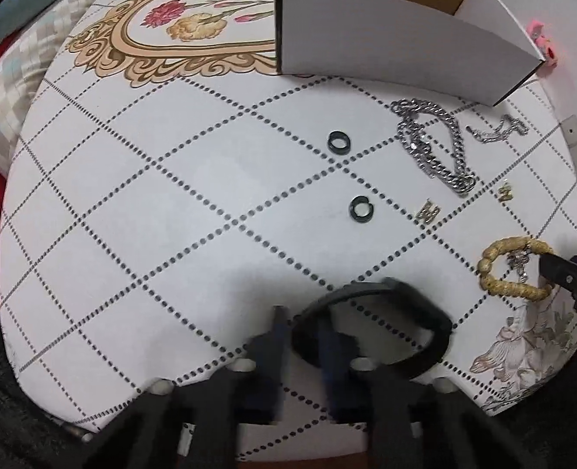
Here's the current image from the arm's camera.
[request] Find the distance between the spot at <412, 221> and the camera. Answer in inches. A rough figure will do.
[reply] 5
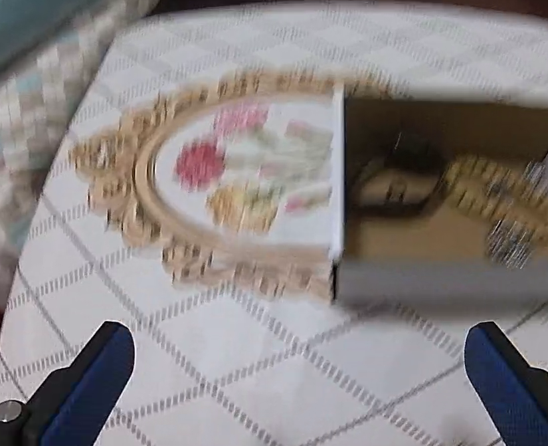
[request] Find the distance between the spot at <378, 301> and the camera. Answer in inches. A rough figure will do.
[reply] 10
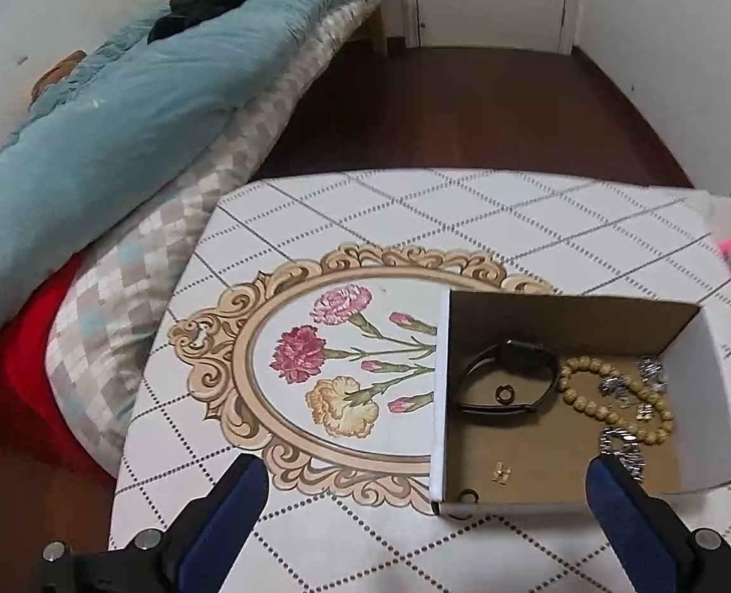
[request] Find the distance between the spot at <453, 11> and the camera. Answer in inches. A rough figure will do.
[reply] 66
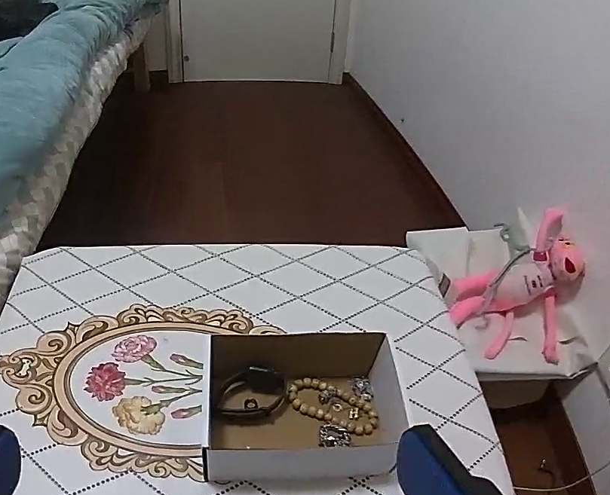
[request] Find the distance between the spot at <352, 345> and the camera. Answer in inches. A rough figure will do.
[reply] 18
